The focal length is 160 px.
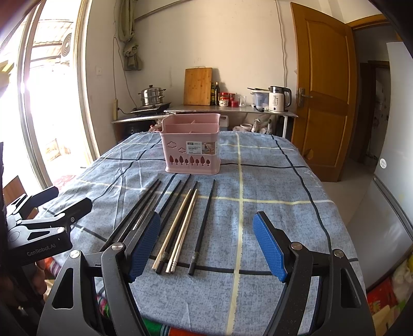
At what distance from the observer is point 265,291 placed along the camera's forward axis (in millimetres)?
153

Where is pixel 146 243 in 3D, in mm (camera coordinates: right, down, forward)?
(-36, 42, 85)

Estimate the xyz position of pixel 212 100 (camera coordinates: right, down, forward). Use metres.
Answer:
(0.072, -0.802, 1.615)

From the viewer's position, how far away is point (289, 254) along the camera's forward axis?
0.068 m

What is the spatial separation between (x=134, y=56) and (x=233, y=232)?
212.2cm

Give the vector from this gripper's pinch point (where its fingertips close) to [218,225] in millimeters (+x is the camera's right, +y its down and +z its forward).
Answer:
(20, 53, 132)

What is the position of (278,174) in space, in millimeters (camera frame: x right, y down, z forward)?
(193, 2, 392)

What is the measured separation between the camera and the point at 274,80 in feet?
4.626

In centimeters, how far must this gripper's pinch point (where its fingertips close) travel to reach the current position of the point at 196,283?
11.7

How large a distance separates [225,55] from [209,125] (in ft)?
5.052

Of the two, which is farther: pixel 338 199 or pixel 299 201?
pixel 338 199

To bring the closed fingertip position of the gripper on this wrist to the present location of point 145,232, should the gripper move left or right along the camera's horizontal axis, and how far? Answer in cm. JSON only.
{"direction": "left", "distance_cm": 3.8}

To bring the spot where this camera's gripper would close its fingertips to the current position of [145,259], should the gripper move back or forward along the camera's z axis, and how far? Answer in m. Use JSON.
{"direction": "back", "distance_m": 0.050}

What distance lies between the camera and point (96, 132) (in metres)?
1.275

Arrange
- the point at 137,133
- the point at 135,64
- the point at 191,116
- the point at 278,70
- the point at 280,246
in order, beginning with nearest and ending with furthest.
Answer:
1. the point at 280,246
2. the point at 191,116
3. the point at 137,133
4. the point at 278,70
5. the point at 135,64

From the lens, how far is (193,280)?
17.7 centimetres

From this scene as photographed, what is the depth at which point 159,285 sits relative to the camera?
168 millimetres

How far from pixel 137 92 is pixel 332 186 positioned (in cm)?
265.0

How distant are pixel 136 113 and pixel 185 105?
540mm

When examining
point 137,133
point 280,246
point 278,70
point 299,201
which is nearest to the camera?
point 280,246

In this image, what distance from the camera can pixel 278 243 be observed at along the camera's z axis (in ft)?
0.254

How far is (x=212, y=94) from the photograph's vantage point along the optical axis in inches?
62.45

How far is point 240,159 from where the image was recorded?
18.79 inches

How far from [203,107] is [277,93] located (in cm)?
74.2

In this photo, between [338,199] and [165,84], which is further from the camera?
[165,84]

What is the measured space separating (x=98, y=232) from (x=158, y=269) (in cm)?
14.8

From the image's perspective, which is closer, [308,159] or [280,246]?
[280,246]
